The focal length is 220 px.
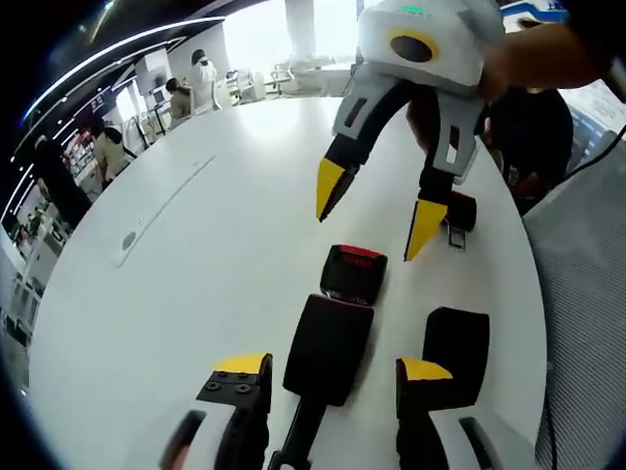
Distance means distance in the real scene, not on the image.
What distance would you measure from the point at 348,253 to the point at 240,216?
0.472ft

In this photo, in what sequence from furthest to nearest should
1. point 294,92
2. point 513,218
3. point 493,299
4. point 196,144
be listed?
point 294,92, point 196,144, point 513,218, point 493,299

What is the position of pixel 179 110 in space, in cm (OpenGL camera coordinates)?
(-140.6, 132.2, -169.2)

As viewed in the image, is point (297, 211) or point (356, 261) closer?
point (356, 261)

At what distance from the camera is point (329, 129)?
1.319 feet

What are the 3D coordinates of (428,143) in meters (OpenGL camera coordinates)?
(0.093, 0.078, -0.150)

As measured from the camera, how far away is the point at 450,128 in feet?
0.377

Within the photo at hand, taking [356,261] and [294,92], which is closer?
[356,261]

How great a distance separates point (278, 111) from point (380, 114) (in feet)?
1.629

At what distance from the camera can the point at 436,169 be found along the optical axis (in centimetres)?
12.3

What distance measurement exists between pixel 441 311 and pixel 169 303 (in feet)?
0.816

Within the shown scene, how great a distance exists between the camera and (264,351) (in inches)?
5.93

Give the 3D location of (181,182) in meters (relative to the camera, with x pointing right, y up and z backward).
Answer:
(-0.244, 0.100, -0.344)

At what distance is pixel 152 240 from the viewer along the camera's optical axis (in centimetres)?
25.2

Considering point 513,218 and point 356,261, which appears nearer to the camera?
point 356,261

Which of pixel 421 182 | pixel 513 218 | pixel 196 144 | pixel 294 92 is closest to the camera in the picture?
pixel 421 182

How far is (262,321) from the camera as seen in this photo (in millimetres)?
168

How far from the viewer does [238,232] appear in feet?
0.781

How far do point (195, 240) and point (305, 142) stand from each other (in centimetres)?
25.2

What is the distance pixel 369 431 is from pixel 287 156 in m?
0.363

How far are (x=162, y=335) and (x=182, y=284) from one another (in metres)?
0.060

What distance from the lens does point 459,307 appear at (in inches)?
6.03

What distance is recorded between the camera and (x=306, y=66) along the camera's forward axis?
2.572m
